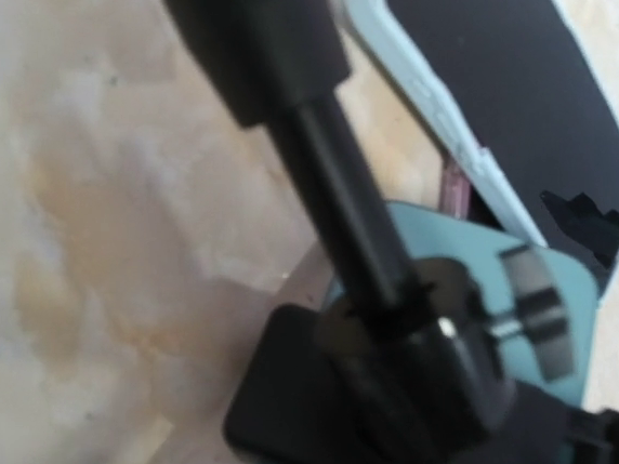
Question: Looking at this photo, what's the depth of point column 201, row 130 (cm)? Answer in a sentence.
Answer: Point column 201, row 130 appears at a camera distance of 13.2 centimetres.

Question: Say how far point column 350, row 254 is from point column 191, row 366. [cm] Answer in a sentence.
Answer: As the crow flies, point column 350, row 254 to point column 191, row 366 is 6.8 centimetres.

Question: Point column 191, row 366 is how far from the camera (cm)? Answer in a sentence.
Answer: In this image, the depth of point column 191, row 366 is roughly 13.2 centimetres.

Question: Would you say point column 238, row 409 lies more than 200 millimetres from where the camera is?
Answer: Nope

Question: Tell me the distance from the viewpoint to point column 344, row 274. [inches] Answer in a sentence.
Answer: The camera is separated from point column 344, row 274 by 3.3 inches.

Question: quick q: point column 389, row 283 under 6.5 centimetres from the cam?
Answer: Nope

